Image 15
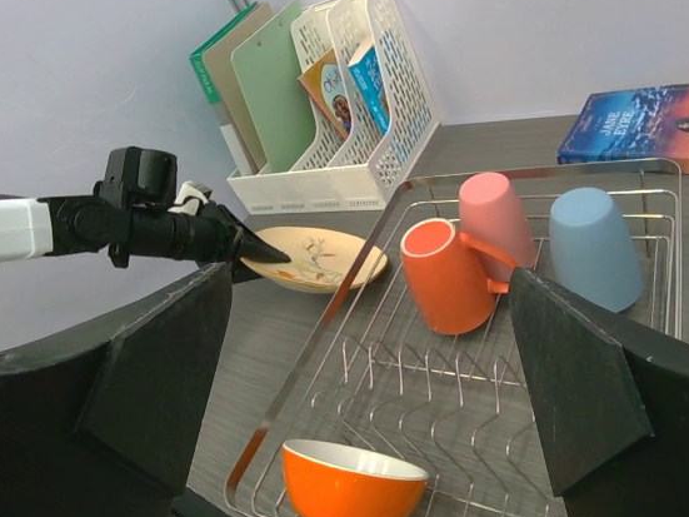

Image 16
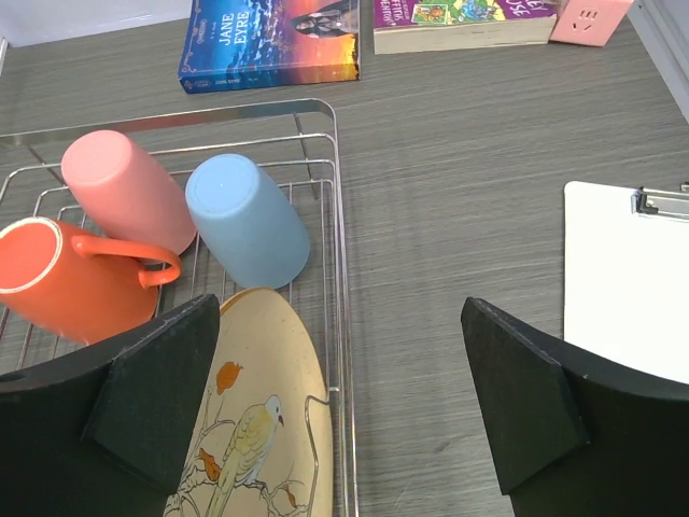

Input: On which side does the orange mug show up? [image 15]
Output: Right.
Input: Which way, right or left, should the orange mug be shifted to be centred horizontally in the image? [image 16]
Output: Right.
